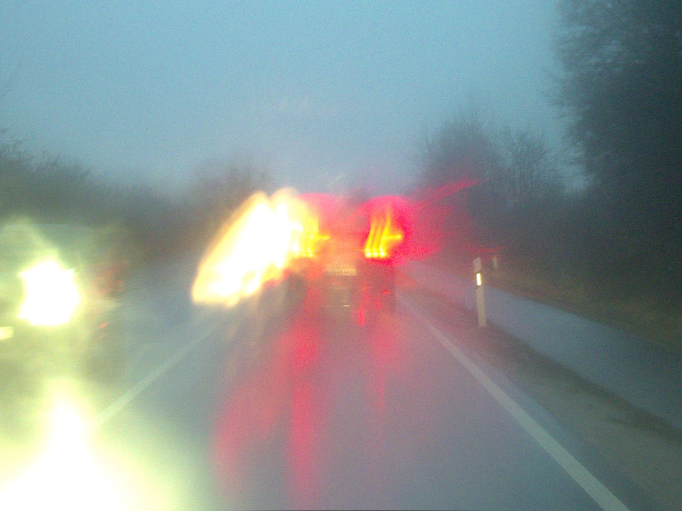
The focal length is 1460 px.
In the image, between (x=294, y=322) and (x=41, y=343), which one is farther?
(x=294, y=322)

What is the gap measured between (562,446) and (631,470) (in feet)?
2.68

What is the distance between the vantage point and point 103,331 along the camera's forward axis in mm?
15809

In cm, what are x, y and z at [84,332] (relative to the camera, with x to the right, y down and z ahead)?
(-277, 83, 1582)

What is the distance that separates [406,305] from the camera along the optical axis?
21755mm

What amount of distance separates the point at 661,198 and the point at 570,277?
6.34 metres

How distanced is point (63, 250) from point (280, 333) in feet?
20.4

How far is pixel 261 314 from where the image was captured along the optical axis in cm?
2166

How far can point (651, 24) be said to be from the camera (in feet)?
103

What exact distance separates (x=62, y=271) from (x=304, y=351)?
6.71 metres

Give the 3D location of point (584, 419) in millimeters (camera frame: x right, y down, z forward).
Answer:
(2031, 1364, 12187)

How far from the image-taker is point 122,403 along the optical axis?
40.2 ft

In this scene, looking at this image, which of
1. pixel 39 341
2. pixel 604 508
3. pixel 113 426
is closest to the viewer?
pixel 604 508

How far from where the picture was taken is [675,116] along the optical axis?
3190cm

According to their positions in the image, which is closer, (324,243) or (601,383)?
(601,383)

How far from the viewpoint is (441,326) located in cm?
2229

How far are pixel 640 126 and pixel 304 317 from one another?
1260 cm

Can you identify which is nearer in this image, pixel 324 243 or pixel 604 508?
pixel 604 508

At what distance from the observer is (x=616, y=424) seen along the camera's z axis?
12.0 m

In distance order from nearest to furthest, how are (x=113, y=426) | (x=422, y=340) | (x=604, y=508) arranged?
1. (x=604, y=508)
2. (x=113, y=426)
3. (x=422, y=340)

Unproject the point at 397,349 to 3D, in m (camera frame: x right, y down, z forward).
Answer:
(0.84, 1.39, 21.75)

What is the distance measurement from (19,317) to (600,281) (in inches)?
1144

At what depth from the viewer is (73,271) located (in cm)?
1565
